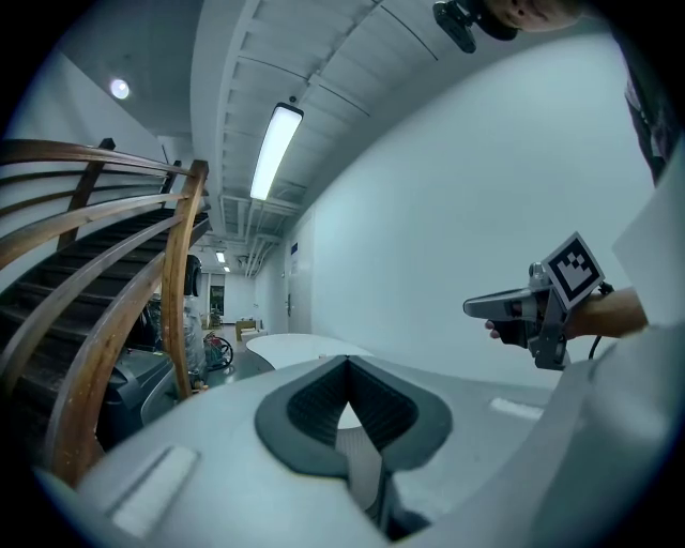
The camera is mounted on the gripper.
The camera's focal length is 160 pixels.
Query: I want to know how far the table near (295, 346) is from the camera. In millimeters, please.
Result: The distance between the lens and the table near (295, 346) is 991 millimeters.
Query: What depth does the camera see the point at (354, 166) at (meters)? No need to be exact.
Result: From the viewpoint of this photo, the point at (354, 166) is 1.12 meters away.
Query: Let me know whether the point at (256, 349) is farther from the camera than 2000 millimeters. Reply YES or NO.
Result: NO
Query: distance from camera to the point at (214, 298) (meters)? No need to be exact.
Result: Measured from the camera, the point at (214, 298) is 3.88 meters away.
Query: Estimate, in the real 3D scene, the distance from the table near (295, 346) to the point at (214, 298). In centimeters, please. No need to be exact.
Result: Measured in 3D, the distance from the table near (295, 346) to the point at (214, 298) is 444 centimeters.
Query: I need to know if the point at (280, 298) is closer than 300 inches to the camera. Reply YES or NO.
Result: YES
